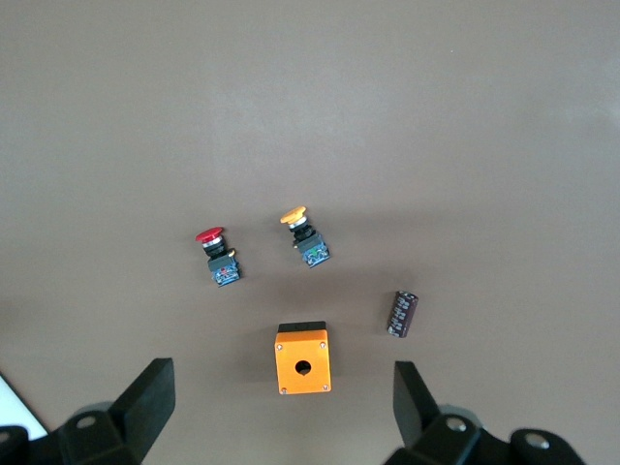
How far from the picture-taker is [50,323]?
565 millimetres

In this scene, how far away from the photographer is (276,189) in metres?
0.528

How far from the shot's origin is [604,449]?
1.996ft

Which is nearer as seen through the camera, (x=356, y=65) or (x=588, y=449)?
(x=356, y=65)

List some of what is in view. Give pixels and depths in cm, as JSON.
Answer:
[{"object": "orange box", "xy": [303, 357], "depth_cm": 50.7}]

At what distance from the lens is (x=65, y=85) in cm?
50.1

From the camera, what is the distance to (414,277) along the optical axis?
552 mm

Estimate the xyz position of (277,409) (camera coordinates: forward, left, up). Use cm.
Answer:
(59.3, 5.5, -27.9)

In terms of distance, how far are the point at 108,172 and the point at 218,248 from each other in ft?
0.624

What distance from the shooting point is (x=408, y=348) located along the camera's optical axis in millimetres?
574

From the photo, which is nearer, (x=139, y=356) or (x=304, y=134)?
(x=304, y=134)

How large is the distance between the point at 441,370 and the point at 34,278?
2.073ft

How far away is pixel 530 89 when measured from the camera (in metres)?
0.503

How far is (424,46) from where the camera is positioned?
49.3 cm

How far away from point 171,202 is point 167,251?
2.82 inches

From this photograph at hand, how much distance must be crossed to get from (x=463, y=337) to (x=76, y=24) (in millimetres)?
698

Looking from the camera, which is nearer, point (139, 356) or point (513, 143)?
point (513, 143)

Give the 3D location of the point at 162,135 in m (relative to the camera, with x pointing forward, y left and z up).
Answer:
(0.513, 0.207, 0.136)
